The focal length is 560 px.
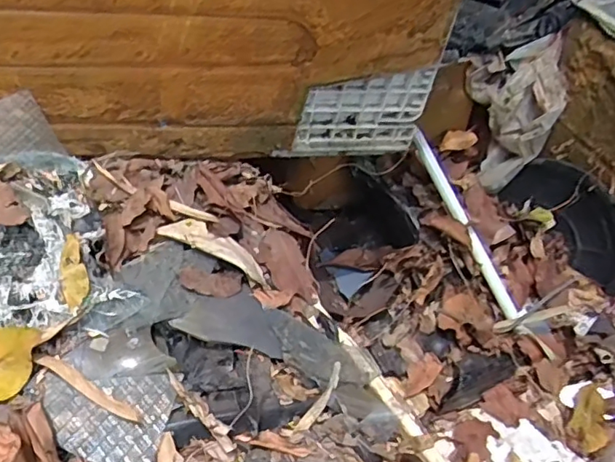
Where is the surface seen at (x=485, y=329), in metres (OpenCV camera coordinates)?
(0.347, 0.199, 1.136)

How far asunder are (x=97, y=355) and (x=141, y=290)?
0.101 meters

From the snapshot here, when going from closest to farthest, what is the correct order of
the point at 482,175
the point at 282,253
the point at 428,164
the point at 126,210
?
1. the point at 126,210
2. the point at 282,253
3. the point at 428,164
4. the point at 482,175

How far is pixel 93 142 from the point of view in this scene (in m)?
0.796

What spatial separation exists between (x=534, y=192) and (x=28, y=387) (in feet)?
3.586

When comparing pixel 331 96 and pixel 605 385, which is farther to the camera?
pixel 605 385

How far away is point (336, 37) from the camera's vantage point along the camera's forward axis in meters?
0.828

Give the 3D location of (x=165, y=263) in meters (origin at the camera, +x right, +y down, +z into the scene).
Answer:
(-0.192, 0.044, 0.728)

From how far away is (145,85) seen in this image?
0.780 m

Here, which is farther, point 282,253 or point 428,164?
point 428,164

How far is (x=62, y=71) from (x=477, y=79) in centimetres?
89.4

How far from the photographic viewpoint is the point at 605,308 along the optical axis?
1.209 meters

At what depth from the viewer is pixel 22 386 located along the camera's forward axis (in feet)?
1.895

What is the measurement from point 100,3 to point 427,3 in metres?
0.443

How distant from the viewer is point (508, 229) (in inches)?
48.93

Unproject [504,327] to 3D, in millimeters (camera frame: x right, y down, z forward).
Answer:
(405, 206, 1207)

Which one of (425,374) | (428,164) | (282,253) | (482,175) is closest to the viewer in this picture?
(282,253)

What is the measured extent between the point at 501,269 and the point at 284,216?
0.602 m

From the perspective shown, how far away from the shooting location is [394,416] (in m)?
0.668

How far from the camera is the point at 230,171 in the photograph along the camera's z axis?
0.836 meters

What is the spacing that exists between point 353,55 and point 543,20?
61.6 cm

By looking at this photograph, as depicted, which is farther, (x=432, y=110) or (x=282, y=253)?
(x=432, y=110)

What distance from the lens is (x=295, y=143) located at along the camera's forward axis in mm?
924
